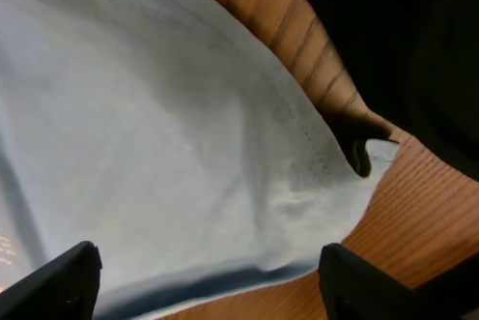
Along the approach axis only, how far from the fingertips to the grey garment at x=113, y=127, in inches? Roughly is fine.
3

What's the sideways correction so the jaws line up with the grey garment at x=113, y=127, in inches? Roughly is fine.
2 to the left

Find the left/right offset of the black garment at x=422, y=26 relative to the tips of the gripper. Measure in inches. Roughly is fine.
3 to the right

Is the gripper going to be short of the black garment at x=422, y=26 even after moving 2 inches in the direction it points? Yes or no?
no

